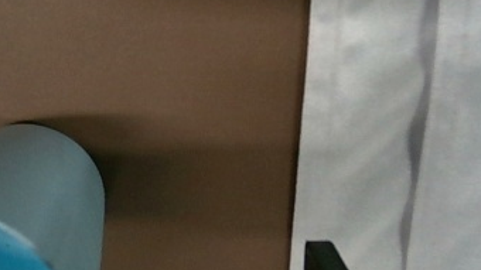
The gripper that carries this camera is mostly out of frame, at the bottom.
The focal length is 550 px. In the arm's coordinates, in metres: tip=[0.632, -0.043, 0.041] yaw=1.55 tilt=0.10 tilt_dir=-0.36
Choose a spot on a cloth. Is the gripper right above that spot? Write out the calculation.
Cloth: at (463, 161)
Going straight down, the gripper lands at: (156, 200)
Error right in the image ≈ 0.114 m
Error up in the image ≈ 0.015 m
Image right, in the arm's axes = (cos(yaw), sin(yaw)) = (cos(1.55), sin(1.55)) = (0.021, 1.000)
Image up, in the arm's axes = (-sin(yaw), cos(yaw)) = (-1.000, 0.021)
Move = error right × image right + error up × image up = 0.114 × (0.021, 1.000) + 0.015 × (-1.000, 0.021) = (-0.013, 0.114) m
New position = tip + move = (0.632, -0.043) + (-0.013, 0.114) = (0.619, 0.071) m
Distance to move = √((-0.013)² + 0.114²) = 0.115 m
Lined up (within 0.02 m)? 0.115 ≥ 0.02, so no
